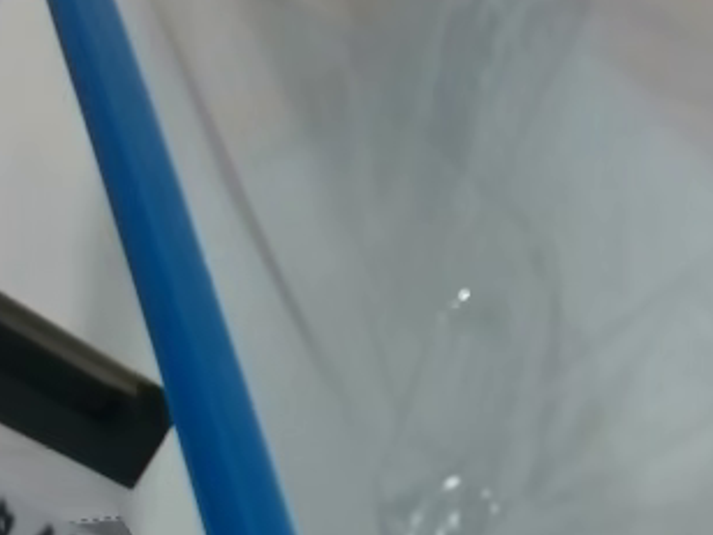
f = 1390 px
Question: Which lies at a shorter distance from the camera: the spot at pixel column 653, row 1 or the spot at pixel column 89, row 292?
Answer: The spot at pixel column 653, row 1 is nearer.

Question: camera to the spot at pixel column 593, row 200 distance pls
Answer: 0.343 m from the camera.

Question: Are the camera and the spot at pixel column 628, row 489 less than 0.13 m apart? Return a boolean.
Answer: False

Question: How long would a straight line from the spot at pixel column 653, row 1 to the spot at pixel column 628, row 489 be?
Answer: Best guess: 0.115 m.

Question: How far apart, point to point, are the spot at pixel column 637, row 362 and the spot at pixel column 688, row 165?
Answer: ~0.047 m

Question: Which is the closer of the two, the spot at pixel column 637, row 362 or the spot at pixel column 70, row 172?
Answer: The spot at pixel column 637, row 362 is the nearer one.

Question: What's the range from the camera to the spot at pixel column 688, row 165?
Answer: 0.320 m from the camera.

